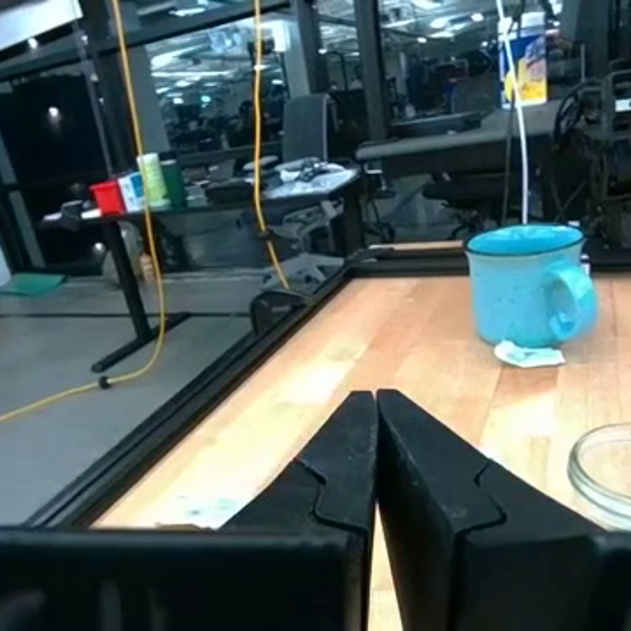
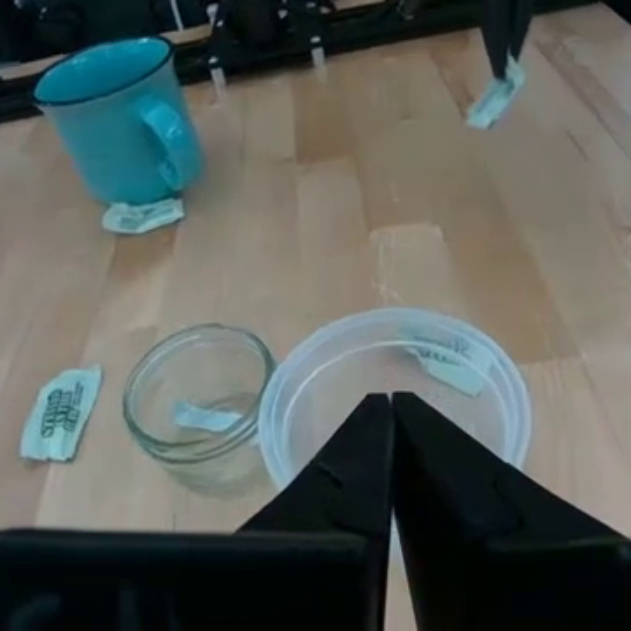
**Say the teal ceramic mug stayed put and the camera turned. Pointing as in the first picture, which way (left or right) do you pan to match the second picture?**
right

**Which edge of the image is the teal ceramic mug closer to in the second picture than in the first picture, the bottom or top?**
top

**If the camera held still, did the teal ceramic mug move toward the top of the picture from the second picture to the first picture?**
no

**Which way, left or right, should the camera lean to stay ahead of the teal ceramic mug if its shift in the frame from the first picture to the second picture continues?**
left

